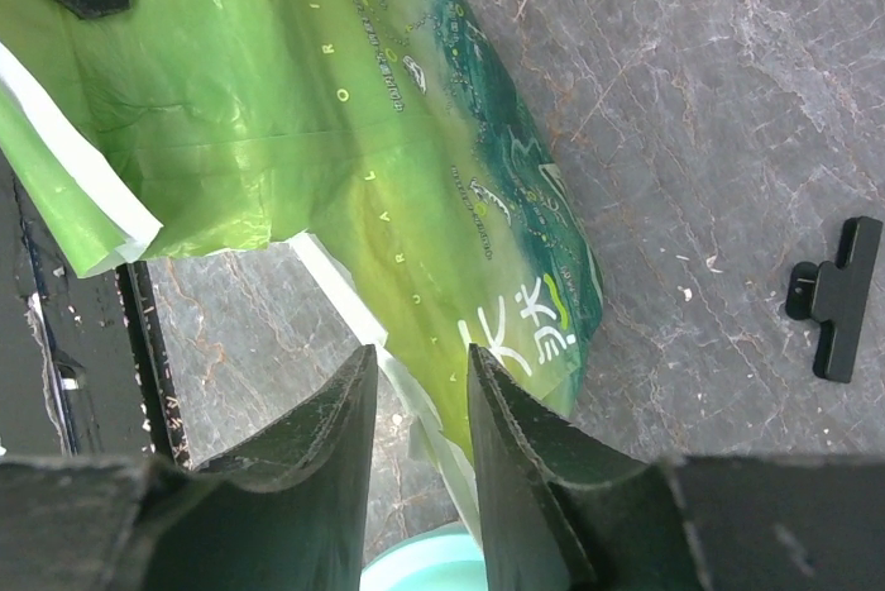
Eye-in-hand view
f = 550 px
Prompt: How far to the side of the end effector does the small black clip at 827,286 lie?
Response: Right 239 mm.

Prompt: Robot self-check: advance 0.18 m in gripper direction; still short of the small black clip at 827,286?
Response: No.

